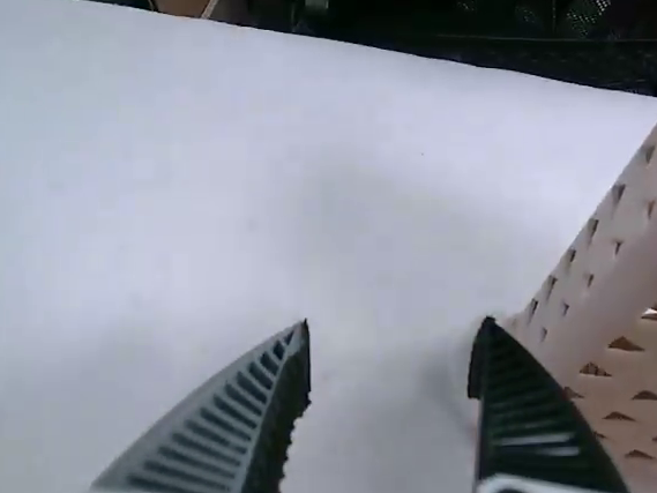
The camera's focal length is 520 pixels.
1. What's the distance from my viewpoint to the spot at pixel (x=632, y=262) (metres)?
0.122 meters
2. What's the distance from my viewpoint to the spot at pixel (x=101, y=179) (metres)?
0.269 meters
3. What's the distance from my viewpoint to the spot at pixel (x=418, y=120) (metres)?
0.316 meters
4. What's the distance from my viewpoint to the spot at pixel (x=117, y=277) (metres)?
0.238 meters
5. What's the distance from my viewpoint to the spot at pixel (x=97, y=116) (metres)?
0.295 meters
6. What's the distance from my viewpoint to the spot at pixel (x=457, y=472) (metres)?
0.203 meters
7. Work out how far the spot at pixel (x=440, y=127) is from the camera's viewpoint. (in metres)
0.315 meters
8. Please compute the straight-line distance between the spot at pixel (x=632, y=262) and the spot at pixel (x=117, y=277). (in metres)
0.204 meters
